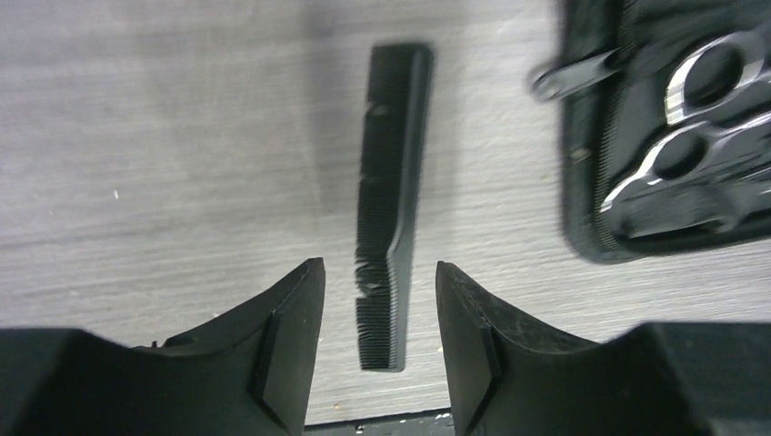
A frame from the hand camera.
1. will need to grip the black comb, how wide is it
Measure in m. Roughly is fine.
It's about 0.02 m across.
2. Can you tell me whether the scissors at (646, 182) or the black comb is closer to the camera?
Looks like the black comb.
